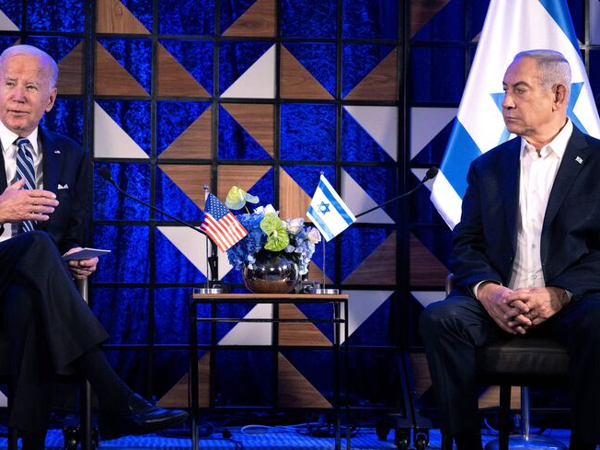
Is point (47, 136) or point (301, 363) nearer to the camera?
point (47, 136)

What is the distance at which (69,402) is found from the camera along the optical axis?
328 inches

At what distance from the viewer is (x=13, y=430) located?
550cm

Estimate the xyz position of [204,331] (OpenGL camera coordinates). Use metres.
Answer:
(-0.50, -0.56, -9.32)

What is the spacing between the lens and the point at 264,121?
9522 millimetres

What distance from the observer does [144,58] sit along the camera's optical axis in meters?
9.39

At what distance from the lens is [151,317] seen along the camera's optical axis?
9293 millimetres

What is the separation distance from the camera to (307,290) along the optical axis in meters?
7.74

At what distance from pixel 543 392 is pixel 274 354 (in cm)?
144

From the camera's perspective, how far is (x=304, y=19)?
9564 mm

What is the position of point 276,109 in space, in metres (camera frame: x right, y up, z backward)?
(-0.13, 0.62, -9.51)

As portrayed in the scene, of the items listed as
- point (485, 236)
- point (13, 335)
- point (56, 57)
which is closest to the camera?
point (13, 335)

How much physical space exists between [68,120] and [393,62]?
1.78 meters

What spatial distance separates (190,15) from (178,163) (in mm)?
801

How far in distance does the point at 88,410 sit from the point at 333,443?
2769 millimetres

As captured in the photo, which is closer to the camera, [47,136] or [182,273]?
[47,136]

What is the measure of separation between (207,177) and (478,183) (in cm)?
300

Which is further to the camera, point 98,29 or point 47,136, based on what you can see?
point 98,29

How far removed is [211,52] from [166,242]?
104 centimetres

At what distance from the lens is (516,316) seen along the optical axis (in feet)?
19.1

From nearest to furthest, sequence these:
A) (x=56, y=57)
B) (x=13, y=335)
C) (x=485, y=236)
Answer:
1. (x=13, y=335)
2. (x=485, y=236)
3. (x=56, y=57)

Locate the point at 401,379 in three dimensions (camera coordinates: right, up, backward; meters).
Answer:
(0.49, -0.74, -8.52)

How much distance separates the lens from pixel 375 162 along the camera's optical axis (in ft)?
31.2
